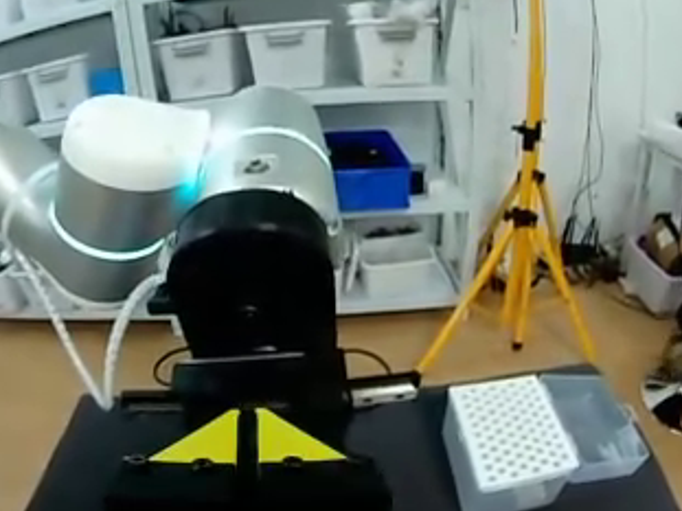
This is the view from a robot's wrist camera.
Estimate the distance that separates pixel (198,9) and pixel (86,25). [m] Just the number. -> 0.54
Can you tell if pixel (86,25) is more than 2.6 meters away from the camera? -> No
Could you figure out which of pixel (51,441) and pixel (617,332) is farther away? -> pixel (617,332)
